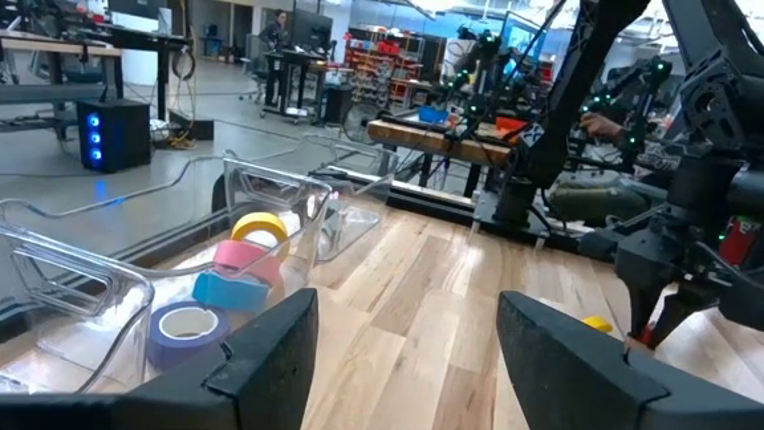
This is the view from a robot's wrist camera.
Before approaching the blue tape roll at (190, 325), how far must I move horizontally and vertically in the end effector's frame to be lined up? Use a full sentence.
To center the blue tape roll at (190, 325) on the tool axis, the gripper moves 15.2 centimetres to the left and 11.9 centimetres down.

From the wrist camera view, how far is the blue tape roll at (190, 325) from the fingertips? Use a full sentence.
The separation between the fingertips and the blue tape roll at (190, 325) measures 27.4 centimetres.

